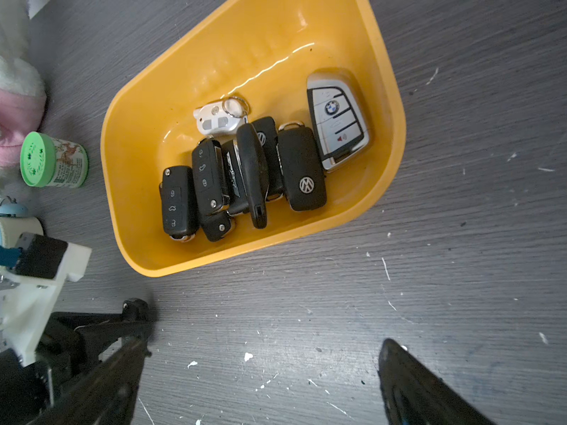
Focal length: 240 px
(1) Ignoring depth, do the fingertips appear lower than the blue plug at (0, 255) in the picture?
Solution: Yes
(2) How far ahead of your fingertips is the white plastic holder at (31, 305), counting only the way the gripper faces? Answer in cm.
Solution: 7.5 centimeters
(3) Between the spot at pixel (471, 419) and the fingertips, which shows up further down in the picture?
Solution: The spot at pixel (471, 419)
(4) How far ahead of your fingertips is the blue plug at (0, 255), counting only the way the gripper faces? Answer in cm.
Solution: 8.5 centimeters
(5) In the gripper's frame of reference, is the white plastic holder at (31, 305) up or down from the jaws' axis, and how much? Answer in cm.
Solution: 5.8 centimeters down
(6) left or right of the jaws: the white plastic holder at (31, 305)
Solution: Left
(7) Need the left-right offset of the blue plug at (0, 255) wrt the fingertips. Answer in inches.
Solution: 8.1 inches left
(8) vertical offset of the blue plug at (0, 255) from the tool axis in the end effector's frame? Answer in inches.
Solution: 0.8 inches down
